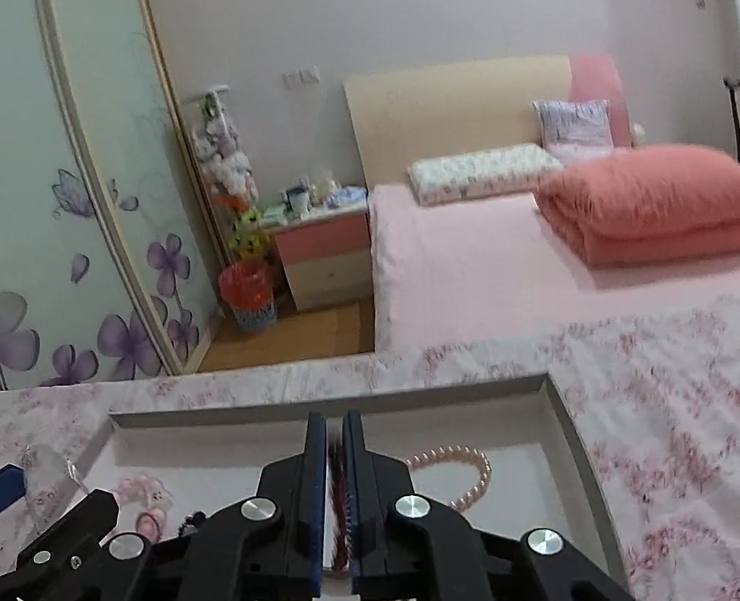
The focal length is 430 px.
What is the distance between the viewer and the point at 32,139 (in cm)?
97.4

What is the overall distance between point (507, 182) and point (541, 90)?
69.6cm

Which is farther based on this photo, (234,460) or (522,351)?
(522,351)

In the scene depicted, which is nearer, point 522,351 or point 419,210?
point 522,351

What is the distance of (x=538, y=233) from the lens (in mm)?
1285

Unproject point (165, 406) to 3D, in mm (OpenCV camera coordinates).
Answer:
(-184, 96, 346)

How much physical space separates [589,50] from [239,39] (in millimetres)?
1843

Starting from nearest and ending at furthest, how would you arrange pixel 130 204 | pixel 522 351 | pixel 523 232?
1. pixel 522 351
2. pixel 523 232
3. pixel 130 204

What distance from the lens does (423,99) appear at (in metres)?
1.915

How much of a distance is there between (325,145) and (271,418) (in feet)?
6.598

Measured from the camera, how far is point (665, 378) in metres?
0.256

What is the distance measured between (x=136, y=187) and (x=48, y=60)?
0.688 meters

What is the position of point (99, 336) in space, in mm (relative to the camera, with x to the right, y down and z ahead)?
(-919, 117, 1241)

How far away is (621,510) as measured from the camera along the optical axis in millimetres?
180

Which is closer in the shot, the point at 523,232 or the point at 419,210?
the point at 523,232

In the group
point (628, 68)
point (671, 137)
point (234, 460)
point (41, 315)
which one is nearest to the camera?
point (234, 460)

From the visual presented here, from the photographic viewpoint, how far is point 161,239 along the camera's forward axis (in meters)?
1.712

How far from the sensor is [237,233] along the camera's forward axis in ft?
6.721

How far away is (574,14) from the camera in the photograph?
170.7 centimetres

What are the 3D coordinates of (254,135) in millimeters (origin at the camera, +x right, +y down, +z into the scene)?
(-585, -868, 2048)

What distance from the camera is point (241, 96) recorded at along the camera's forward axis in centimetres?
195.6

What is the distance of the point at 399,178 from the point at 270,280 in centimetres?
81.1

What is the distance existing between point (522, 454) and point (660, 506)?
0.094 metres
